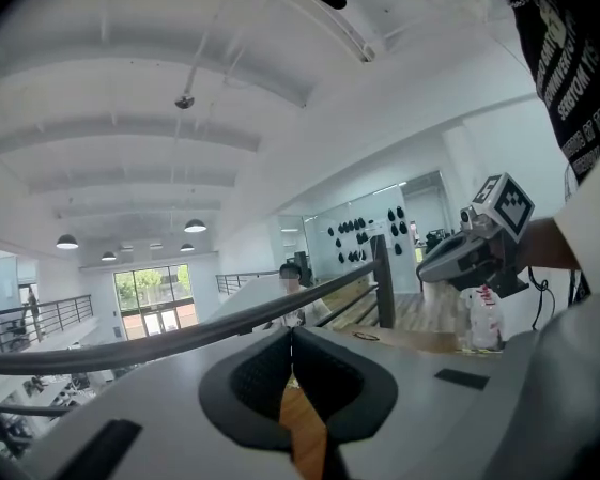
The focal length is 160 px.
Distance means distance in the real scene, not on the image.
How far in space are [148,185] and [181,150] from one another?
1.47 metres

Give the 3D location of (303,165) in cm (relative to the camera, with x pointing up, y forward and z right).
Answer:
(120.3, 248.2, 6.1)

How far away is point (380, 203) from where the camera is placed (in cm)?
347.7

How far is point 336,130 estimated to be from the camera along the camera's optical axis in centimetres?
197.8

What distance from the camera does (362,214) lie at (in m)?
3.82

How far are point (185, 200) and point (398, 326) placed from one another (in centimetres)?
600.1

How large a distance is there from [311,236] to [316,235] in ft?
0.58

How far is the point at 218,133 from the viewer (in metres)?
2.63

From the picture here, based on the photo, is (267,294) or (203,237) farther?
(203,237)

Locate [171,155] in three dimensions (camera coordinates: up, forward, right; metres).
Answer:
(1.832, 2.618, -2.654)

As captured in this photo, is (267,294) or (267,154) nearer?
(267,294)

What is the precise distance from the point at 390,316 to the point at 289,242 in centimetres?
323.6

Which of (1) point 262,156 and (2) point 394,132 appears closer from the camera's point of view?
(2) point 394,132

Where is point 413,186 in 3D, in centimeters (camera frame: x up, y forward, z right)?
(175.1, 459.7, 366.6)

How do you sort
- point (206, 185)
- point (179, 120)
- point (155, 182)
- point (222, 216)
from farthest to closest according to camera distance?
point (222, 216)
point (206, 185)
point (155, 182)
point (179, 120)

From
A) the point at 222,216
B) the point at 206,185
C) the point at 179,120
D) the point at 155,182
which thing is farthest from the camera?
the point at 222,216

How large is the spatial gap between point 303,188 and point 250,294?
5.933 ft

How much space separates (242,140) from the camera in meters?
3.00

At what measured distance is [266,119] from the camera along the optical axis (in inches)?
102.64

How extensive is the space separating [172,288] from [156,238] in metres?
1.88

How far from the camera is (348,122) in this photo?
1.83m

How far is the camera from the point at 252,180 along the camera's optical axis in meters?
3.57

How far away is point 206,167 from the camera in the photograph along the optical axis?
11.286 ft
